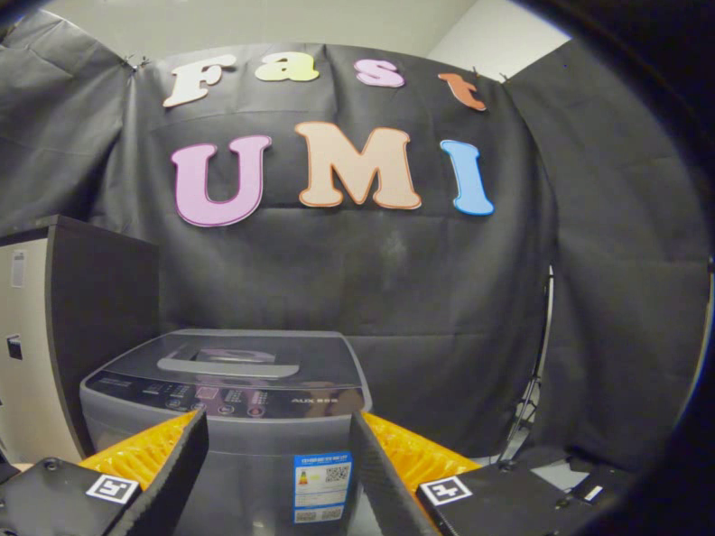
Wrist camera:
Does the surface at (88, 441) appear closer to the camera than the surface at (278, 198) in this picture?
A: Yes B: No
A
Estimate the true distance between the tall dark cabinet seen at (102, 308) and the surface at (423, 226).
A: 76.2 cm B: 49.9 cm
A
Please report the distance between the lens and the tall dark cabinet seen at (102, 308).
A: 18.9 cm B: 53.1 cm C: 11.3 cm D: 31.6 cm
D
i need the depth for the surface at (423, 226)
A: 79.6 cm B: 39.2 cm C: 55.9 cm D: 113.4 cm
A
